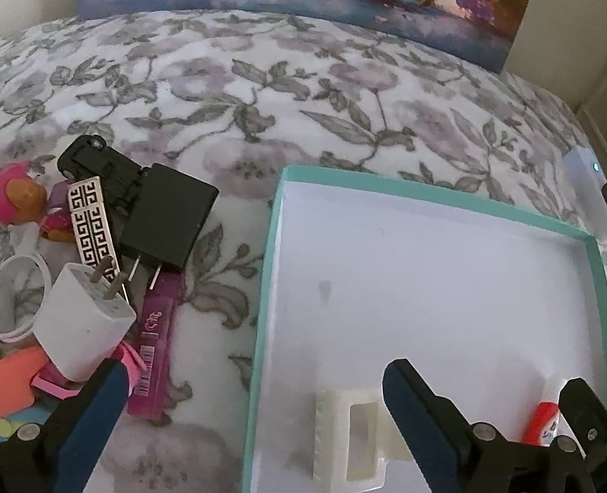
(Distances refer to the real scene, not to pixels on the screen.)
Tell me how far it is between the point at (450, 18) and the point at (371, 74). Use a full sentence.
The point at (371, 74) lies at a distance from the point at (450, 18) of about 17.1 centimetres.
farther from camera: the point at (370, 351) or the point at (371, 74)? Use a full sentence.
Between the point at (370, 351) and the point at (371, 74), the greater distance from the camera belongs to the point at (371, 74).
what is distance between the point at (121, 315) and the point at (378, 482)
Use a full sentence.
The point at (121, 315) and the point at (378, 482) are 14.1 centimetres apart.
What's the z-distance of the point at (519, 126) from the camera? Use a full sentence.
Seen from the camera, the point at (519, 126) lies at a depth of 31.3 centimetres.
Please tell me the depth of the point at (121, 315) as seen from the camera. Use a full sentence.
The image puts the point at (121, 315) at a depth of 12.9 centimetres.
